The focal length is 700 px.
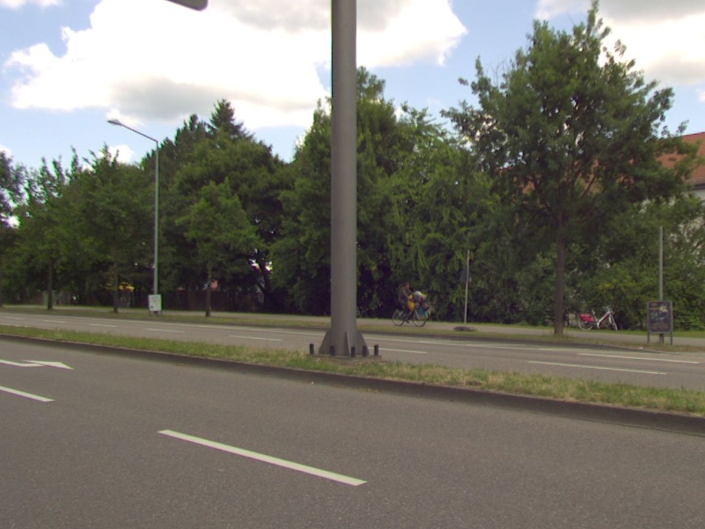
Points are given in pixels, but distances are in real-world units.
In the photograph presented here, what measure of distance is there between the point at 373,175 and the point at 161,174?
1494 inches

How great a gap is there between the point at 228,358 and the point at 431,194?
23.1m

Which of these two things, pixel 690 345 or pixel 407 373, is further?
pixel 690 345

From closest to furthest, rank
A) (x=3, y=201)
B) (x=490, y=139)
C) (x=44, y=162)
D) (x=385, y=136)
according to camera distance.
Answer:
(x=490, y=139)
(x=385, y=136)
(x=44, y=162)
(x=3, y=201)

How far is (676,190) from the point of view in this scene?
20000 mm

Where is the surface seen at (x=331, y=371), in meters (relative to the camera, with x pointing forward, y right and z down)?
(9.84, -0.28, 1.47)

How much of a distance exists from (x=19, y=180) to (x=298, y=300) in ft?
95.9

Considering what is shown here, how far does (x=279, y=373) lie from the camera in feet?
35.2

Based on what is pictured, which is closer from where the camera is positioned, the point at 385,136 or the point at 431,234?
the point at 431,234

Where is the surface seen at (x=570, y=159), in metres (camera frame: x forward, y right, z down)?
(18.39, 5.92, -2.76)

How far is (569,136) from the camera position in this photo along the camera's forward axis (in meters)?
18.1

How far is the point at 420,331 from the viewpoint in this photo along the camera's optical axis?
23.6 m

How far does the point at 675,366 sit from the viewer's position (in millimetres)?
13149

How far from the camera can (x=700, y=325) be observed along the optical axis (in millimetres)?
26005

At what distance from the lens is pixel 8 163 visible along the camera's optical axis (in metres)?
58.2

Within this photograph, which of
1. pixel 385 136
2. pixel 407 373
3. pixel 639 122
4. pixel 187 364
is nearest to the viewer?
pixel 407 373

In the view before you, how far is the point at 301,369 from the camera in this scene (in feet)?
33.8

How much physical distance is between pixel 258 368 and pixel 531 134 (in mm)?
11022

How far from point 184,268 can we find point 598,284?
2715 cm

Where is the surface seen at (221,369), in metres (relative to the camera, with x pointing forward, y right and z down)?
(11.78, -2.14, 1.69)

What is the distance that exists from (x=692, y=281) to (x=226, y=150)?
111 ft

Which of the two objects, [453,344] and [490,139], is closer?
[453,344]

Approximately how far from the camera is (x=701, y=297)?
2663 centimetres
